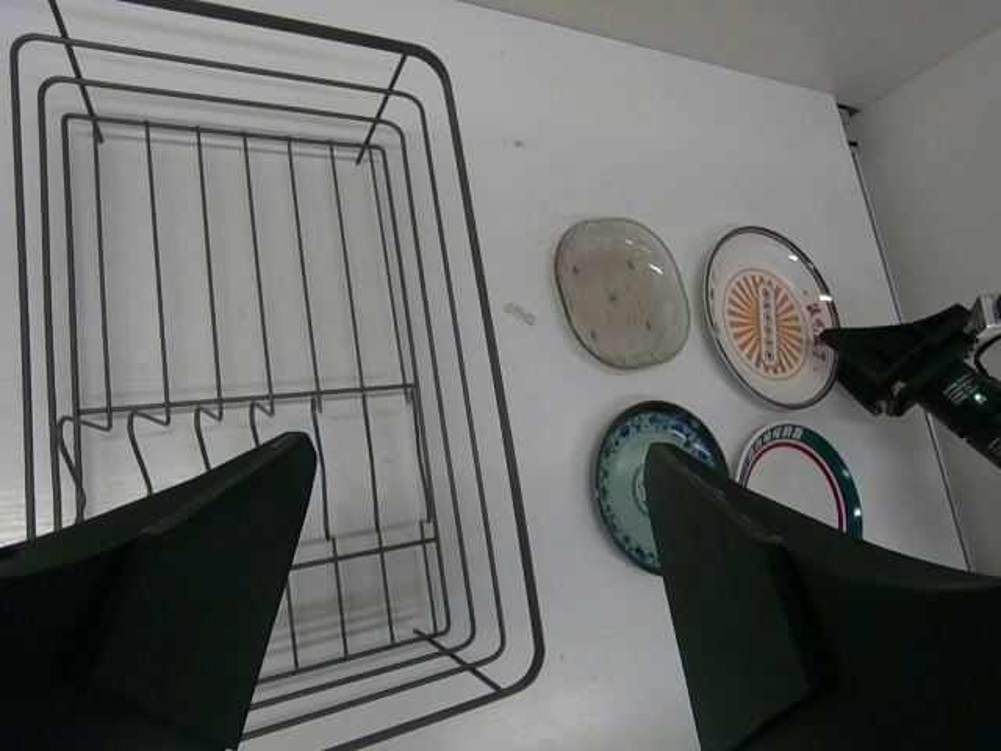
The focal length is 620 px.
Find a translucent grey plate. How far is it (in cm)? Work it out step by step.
Pixel: (623, 298)
Edges: (601, 219), (643, 365)
Size in the image = √((643 - 601)² + (365 - 219)²) = 152 px
True size ≈ 14.5 cm
Depth = focal length × true size / size in the image = 620 × 14.5 / 152 = 59.1 cm
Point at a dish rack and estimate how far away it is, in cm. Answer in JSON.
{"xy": [247, 246], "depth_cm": 43.5}
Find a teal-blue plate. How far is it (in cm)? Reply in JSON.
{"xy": [648, 423], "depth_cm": 54.9}
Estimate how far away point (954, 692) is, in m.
0.05
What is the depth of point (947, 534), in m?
0.72
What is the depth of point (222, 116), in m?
0.45
